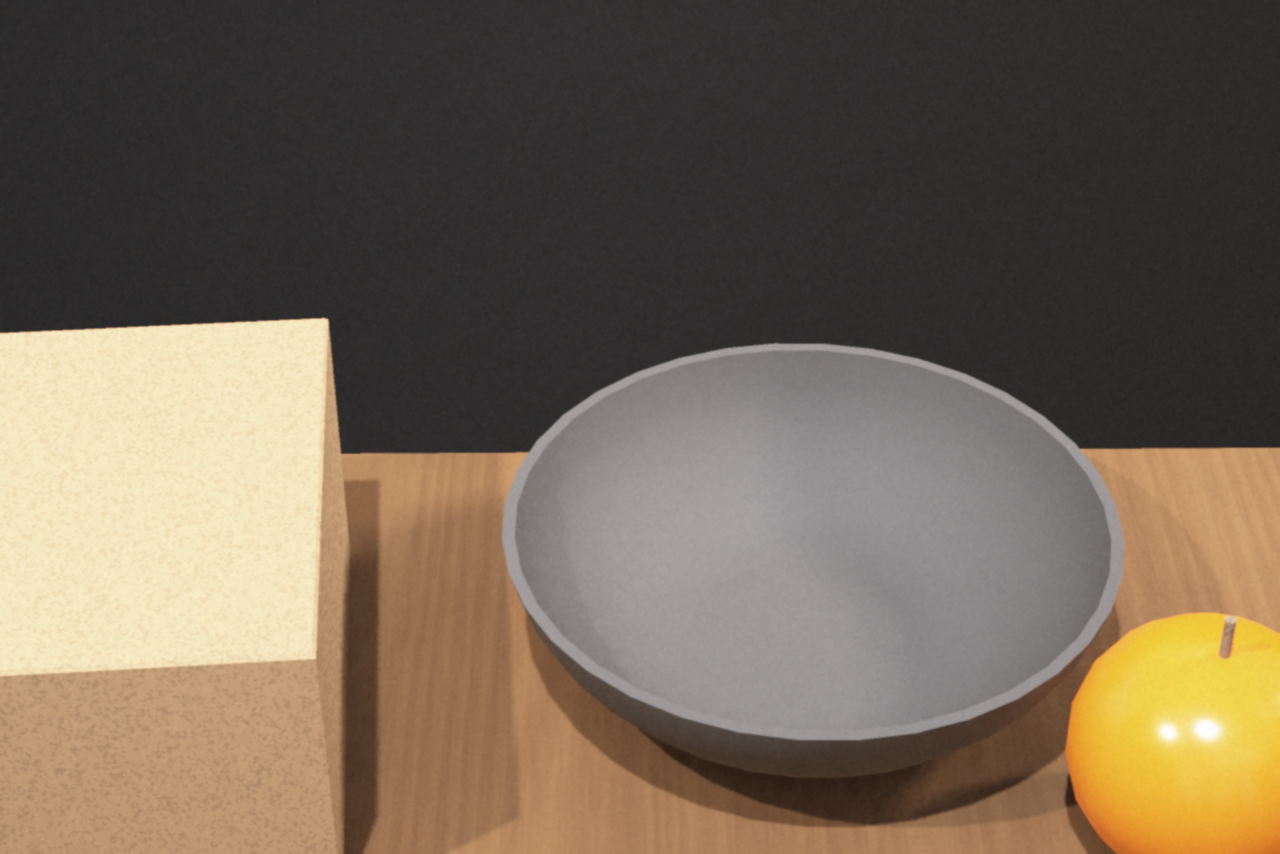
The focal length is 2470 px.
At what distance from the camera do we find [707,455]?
641mm

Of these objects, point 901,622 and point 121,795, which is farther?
point 901,622

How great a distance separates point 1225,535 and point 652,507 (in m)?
0.151

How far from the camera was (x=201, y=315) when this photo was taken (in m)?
0.968

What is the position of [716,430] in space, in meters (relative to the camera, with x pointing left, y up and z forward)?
(-0.020, -0.001, 0.642)

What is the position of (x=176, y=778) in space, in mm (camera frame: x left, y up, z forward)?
(97, -74, 517)

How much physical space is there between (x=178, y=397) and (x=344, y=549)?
0.224 ft

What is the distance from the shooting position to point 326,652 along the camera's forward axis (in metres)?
0.532

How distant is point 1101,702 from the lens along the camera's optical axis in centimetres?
53.2

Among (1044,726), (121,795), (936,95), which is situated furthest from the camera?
(936,95)

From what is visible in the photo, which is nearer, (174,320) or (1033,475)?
(1033,475)

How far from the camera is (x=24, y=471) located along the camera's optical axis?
0.548 m

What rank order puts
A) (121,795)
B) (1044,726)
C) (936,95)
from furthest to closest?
(936,95) → (1044,726) → (121,795)

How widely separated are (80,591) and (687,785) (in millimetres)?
149

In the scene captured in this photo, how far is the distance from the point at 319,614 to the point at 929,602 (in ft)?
0.566

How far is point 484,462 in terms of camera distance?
0.671 metres

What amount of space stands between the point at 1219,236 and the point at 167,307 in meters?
0.409

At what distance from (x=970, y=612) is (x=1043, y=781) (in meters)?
0.054

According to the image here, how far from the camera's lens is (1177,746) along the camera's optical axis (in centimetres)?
51.7

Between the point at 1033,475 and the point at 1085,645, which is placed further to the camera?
the point at 1033,475

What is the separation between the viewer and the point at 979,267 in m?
0.958

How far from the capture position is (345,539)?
2.044 ft

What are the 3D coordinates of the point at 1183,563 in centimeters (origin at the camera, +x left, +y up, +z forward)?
(-14.0, -3.5, 63.7)
